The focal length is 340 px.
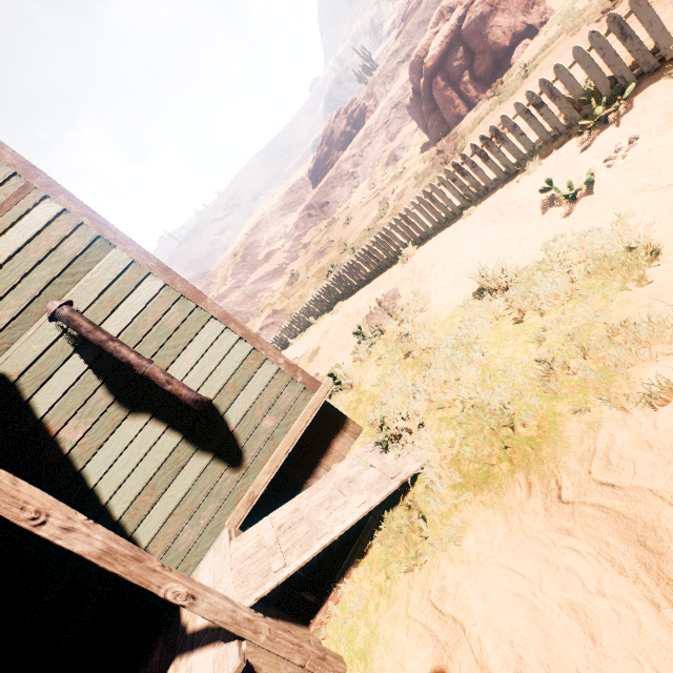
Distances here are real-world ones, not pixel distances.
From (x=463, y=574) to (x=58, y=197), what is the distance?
5.29 meters

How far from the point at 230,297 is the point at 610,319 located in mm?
39029

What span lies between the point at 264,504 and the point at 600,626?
3577 millimetres

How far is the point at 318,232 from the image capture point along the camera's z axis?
4019cm

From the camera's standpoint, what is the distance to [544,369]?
288cm

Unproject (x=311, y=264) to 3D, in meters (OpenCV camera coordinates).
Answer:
(-2.05, -5.98, 27.92)

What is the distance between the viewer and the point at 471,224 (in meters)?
6.92

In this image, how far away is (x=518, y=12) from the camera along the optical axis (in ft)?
57.7

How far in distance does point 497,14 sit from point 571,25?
981cm

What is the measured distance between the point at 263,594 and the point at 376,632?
0.93m

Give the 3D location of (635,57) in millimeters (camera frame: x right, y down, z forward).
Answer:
(4233, -3951, 4762)

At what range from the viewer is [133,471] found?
12.5 feet

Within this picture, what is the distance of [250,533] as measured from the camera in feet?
11.9

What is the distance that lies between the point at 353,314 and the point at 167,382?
7208 mm

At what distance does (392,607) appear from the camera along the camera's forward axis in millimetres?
2631

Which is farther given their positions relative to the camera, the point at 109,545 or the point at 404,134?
the point at 404,134

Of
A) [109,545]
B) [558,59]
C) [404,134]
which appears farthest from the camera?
[404,134]

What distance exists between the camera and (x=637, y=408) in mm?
2150

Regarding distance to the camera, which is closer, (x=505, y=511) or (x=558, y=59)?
(x=505, y=511)

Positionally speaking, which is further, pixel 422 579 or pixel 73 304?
pixel 73 304

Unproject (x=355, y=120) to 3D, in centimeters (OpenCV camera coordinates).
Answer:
(264, -2938, 4575)

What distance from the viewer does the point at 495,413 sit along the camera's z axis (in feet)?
9.75

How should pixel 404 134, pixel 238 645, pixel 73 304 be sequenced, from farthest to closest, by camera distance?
pixel 404 134, pixel 73 304, pixel 238 645
